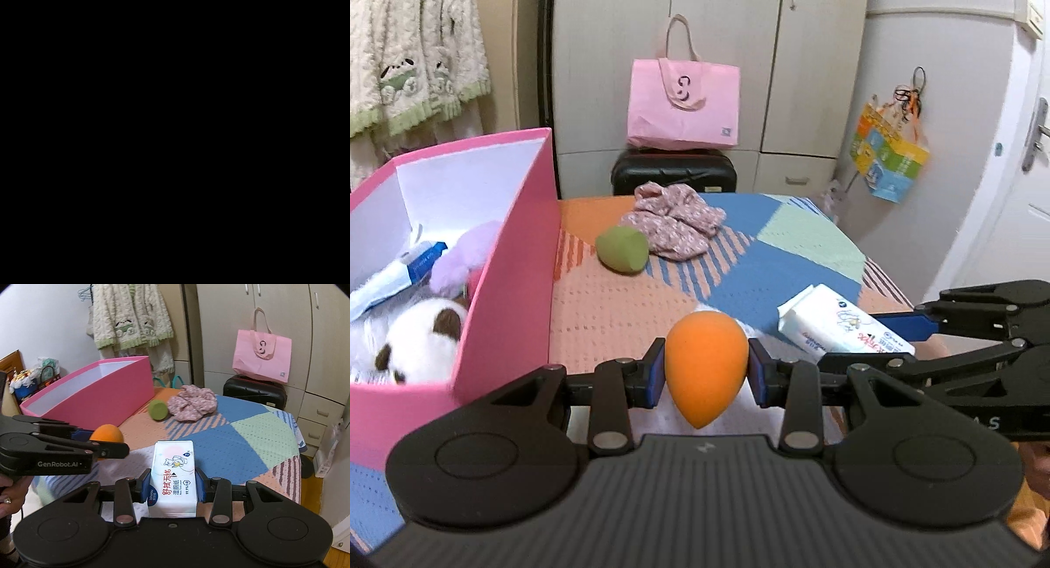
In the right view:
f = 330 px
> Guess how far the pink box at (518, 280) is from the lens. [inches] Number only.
6.1
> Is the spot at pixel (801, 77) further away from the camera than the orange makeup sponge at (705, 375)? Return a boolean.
true
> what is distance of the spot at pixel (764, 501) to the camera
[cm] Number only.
4.4
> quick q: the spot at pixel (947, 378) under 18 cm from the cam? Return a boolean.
true
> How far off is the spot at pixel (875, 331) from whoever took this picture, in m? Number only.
0.173
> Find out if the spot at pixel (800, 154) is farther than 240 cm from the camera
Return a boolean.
false
